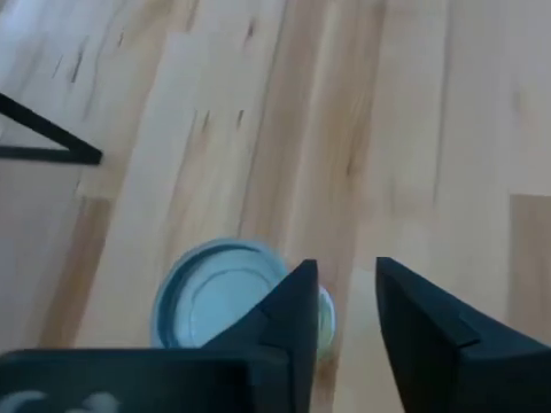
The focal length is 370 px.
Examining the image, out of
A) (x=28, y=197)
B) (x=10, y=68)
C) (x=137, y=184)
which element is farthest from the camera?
(x=10, y=68)

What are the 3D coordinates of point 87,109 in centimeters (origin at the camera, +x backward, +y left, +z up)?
(-32.0, 15.3, 8.0)

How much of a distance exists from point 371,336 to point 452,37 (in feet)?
0.677

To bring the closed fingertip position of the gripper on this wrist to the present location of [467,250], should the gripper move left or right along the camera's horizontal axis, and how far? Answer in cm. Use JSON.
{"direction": "right", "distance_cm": 9.1}

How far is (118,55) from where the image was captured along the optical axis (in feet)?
1.075

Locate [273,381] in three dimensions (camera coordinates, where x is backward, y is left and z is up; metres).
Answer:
(-0.046, 0.000, -0.022)

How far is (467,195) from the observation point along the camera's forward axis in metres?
0.213

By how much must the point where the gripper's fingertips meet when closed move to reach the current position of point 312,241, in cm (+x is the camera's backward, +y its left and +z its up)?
(-12.6, -0.3, -0.2)

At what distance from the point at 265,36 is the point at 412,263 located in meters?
0.203

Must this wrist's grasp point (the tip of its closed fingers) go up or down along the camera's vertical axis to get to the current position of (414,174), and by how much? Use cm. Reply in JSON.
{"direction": "up", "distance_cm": 4.0}

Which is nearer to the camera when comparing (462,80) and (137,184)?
(462,80)

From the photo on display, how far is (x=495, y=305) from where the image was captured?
0.193 meters

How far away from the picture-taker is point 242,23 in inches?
11.81

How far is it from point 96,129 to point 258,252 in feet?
0.726

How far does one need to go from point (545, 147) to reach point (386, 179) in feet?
0.316

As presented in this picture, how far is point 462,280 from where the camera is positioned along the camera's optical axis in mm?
202

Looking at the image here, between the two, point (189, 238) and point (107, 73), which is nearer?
point (189, 238)

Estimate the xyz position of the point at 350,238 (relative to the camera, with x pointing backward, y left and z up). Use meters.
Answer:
(-0.228, -0.047, -0.020)

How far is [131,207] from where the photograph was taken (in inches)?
11.07

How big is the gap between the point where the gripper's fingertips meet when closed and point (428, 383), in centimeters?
4.4

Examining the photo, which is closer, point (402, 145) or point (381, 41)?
point (402, 145)

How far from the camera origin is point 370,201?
9.06 inches

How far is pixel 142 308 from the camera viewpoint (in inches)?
10.07

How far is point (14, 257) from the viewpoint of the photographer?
0.983 ft

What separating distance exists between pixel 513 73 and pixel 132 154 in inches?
10.80

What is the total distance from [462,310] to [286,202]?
0.182 metres

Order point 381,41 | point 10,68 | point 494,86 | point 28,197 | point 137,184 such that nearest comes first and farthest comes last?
1. point 494,86
2. point 381,41
3. point 137,184
4. point 28,197
5. point 10,68
